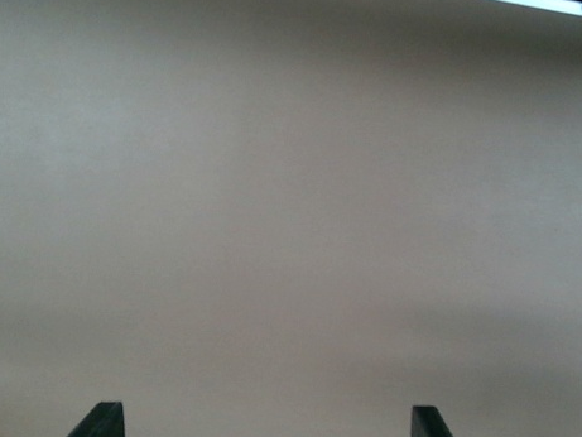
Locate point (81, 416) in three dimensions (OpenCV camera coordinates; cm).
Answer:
(-24.2, 22.8, 55.8)

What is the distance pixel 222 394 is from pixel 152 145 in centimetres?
29.4

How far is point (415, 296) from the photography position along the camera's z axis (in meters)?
0.554

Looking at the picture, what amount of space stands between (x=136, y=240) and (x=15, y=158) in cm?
16.2

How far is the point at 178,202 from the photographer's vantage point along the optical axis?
21.74 inches

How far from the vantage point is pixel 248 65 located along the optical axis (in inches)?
21.60

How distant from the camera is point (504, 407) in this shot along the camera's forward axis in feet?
1.828

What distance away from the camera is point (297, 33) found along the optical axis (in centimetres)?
54.8

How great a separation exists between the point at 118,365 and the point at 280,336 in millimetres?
189

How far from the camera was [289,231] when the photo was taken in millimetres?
553

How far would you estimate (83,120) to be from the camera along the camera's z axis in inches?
21.67

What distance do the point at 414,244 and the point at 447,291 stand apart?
0.219ft

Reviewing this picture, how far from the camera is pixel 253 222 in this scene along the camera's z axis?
55.3 cm

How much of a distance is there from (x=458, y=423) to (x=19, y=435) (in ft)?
1.678

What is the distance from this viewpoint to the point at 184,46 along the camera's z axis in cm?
54.8

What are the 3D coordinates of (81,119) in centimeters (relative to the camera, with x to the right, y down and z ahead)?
(-23.2, -10.9, 55.0)

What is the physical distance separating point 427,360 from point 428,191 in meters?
0.196

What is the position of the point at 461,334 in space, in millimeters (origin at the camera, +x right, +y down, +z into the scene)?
(198, 134, 555)
